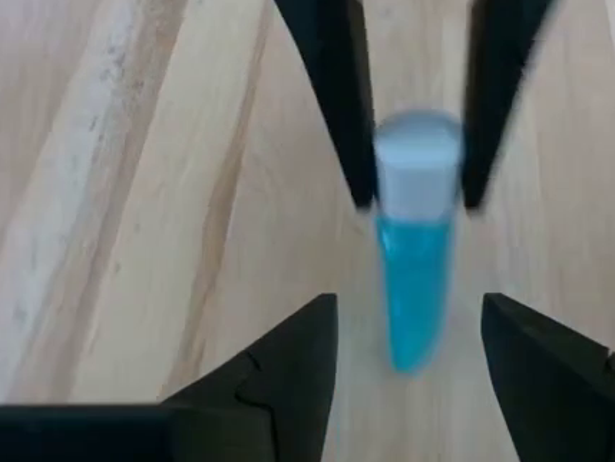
[request] With depth held fixed, what translation aligns the gripper with the small blue bottle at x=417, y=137? A rough figure will do. Say it as you would aloud.
[reply] Right zero centimetres, up four centimetres.
